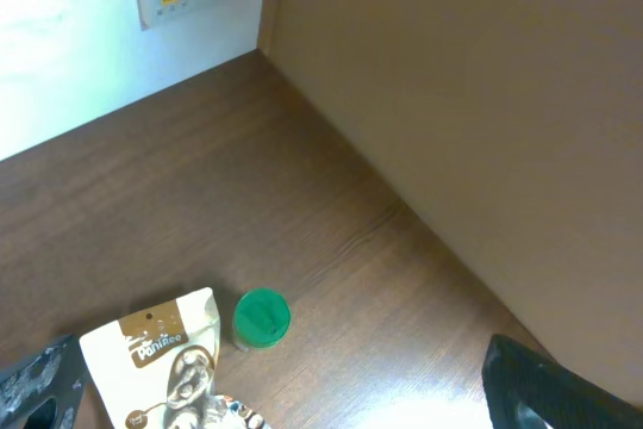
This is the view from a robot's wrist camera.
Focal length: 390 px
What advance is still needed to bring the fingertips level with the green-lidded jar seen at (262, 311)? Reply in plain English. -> In the pointing direction, the distance still to close between the jaws and the green-lidded jar seen at (262, 311) is 11.5 inches.
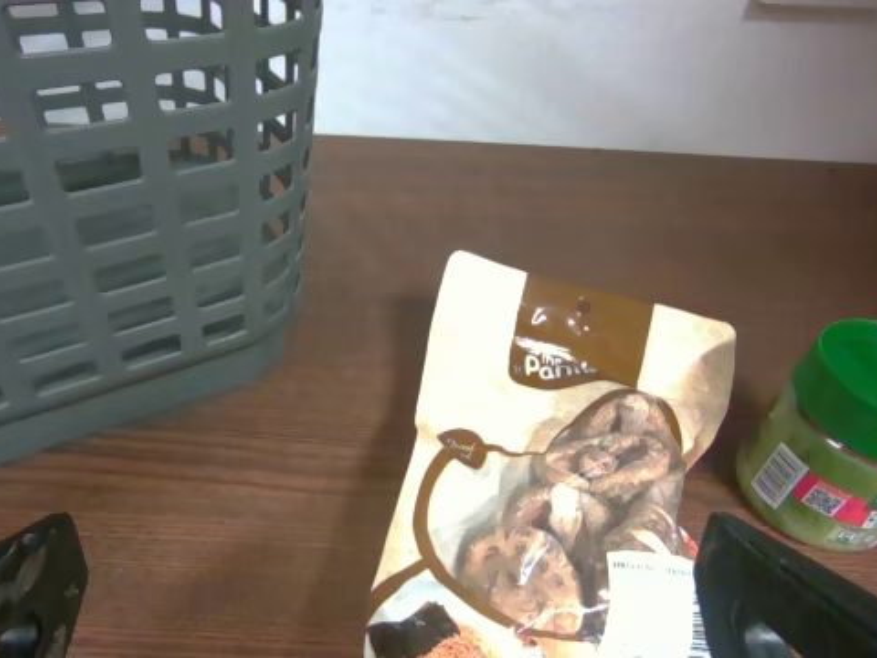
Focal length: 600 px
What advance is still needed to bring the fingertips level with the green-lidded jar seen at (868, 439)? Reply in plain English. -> In the pointing direction, the distance still to close between the jaws and the green-lidded jar seen at (868, 439) is 4.5 inches.
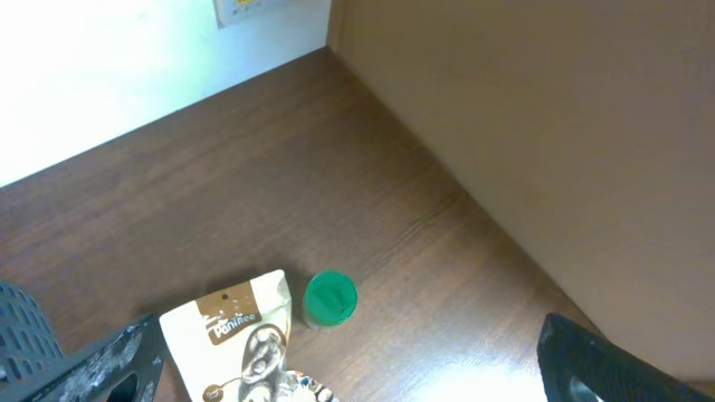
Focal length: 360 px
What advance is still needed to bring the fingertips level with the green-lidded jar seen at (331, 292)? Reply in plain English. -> In the pointing direction, the distance still to close between the jaws and the green-lidded jar seen at (331, 292) is 11.5 inches.
